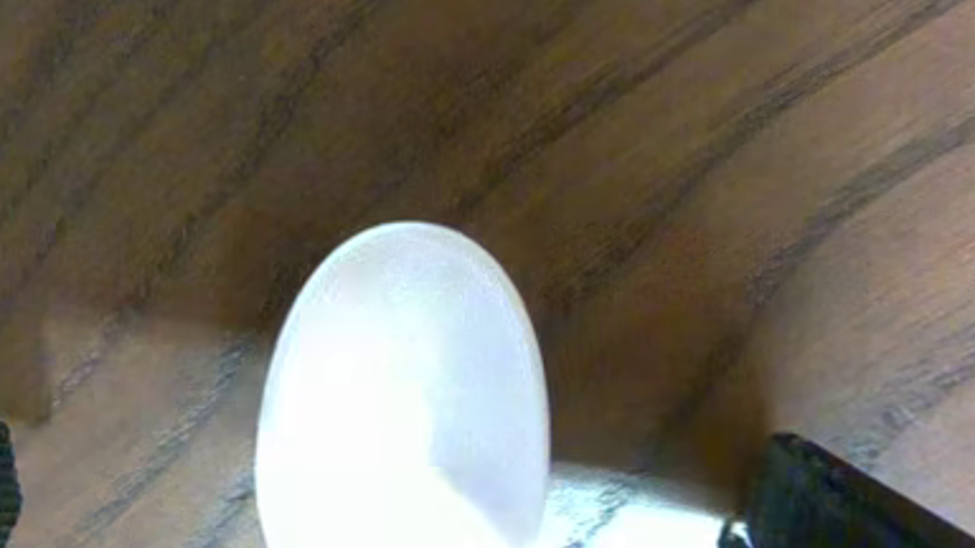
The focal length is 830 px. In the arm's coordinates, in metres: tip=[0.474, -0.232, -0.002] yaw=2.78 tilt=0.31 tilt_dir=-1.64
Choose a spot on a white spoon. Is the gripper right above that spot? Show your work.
White spoon: pixel (407, 409)
Going straight down, the gripper lands at: (372, 486)
Error right in the picture ≈ 0.004 m
Error up in the picture ≈ 0.009 m
Picture right, in the arm's axes = (cos(yaw), sin(yaw)) = (cos(2.78), sin(2.78)) = (-0.935, 0.354)
Picture up, in the arm's axes = (-sin(yaw), cos(yaw)) = (-0.354, -0.935)
Move = error right × picture right + error up × picture up = 0.004 × (-0.935, 0.354) + 0.009 × (-0.354, -0.935) = (-0.007, -0.007) m
Target = tip + move = (0.474, -0.232) + (-0.007, -0.007) = (0.467, -0.239) m
Distance to move = √((-0.007)² + (-0.007)²) = 0.010 m
Lined up (within 0.02 m)? 0.010 < 0.02, so yes
